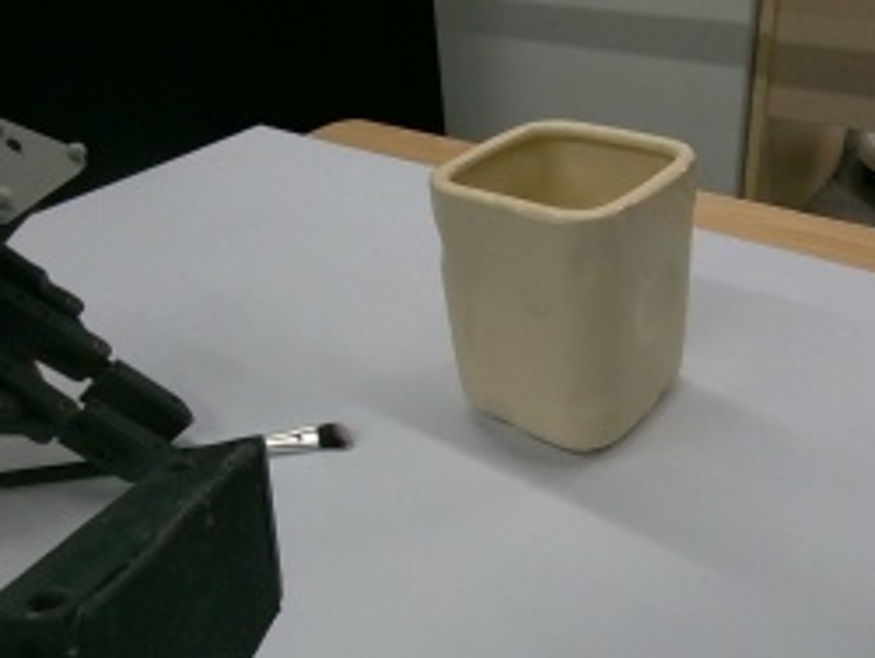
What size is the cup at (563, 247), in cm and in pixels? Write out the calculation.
Physical size ≈ 13.4 cm
Endpoints: (563, 120), (563, 446)
Size in pixels = 446 − 120 = 326 px
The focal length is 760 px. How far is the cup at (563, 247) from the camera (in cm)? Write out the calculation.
Depth = focal length × physical size / size in pixels = 760 × 13.4 / 326 = 31.2 cm
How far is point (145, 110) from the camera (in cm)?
131.0
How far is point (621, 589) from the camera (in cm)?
26.0
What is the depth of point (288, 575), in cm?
27.3
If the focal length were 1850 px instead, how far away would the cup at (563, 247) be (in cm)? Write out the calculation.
Depth = focal length × physical size / size in pixels = 1850 × 13.4 / 326 = 76.0 cm
